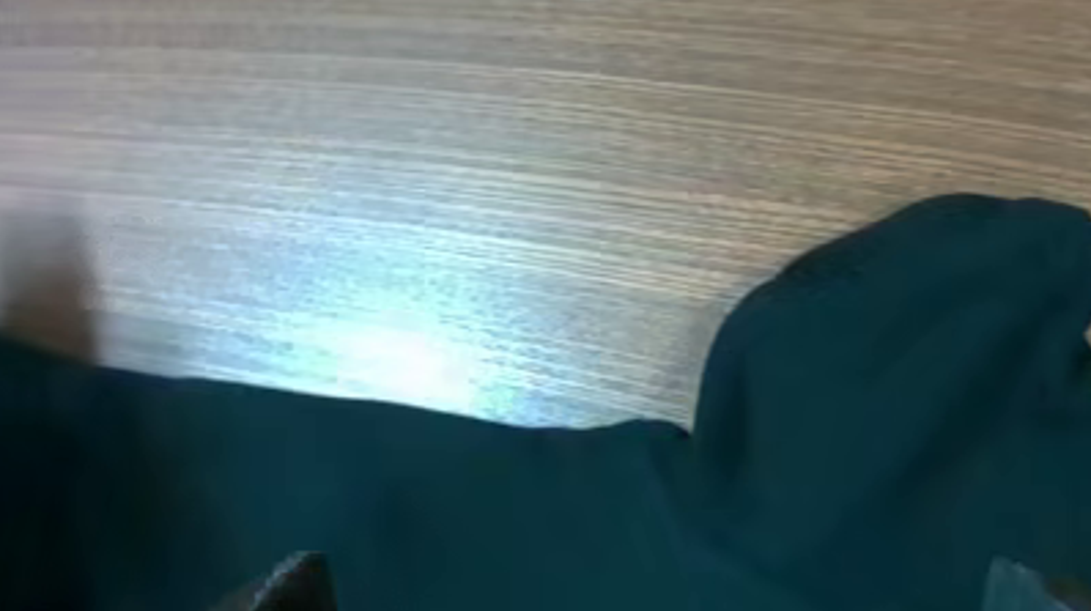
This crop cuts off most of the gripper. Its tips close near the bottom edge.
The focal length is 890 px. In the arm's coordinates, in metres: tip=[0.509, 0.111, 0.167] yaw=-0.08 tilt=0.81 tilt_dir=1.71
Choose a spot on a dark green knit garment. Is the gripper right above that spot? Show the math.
Dark green knit garment: pixel (648, 593)
Where the gripper would land: (815, 605)
Gap right in the image ≈ -0.049 m
Gap up in the image ≈ 0.003 m
Image right, in the arm's axes = (cos(yaw), sin(yaw)) = (cos(-0.08), sin(-0.08)) = (0.997, -0.080)
Image up, in the arm's axes = (-sin(yaw), cos(yaw)) = (0.080, 0.997)
Move = gap right * image right + gap up * image up = -0.049 * (0.997, -0.080) + 0.003 * (0.080, 0.997) = (-0.049, 0.007) m
Goal = tip + move = (0.509, 0.111) + (-0.049, 0.007) = (0.460, 0.118) m
Distance to move = sqrt((-0.049)^2 + 0.007^2) = 0.049 m
Lined up (within 0.02 m)? 0.049 >= 0.02, so no
